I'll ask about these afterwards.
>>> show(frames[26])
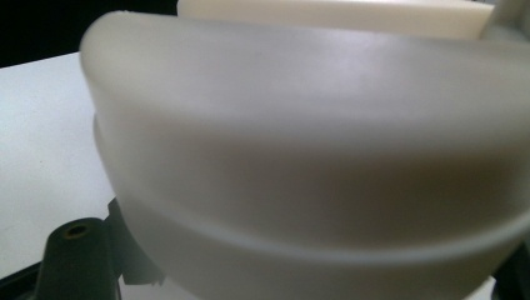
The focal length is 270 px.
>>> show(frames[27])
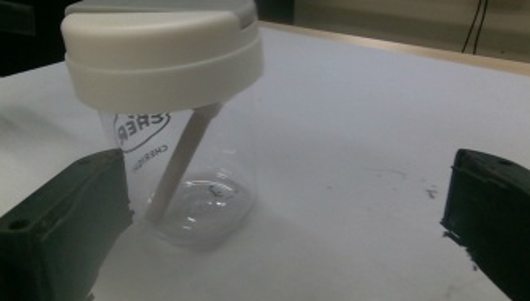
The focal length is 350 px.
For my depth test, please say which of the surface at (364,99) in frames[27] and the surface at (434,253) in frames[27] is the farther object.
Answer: the surface at (364,99) in frames[27]
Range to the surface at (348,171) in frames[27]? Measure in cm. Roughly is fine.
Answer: 23 centimetres
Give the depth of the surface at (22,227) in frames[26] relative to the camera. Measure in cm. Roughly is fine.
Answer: 15 centimetres
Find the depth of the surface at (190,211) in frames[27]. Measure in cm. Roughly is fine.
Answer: 20 centimetres
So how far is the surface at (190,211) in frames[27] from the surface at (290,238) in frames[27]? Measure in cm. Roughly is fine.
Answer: 6 centimetres
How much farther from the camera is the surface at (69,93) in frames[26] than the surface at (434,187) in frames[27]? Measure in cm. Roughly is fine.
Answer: 6 centimetres
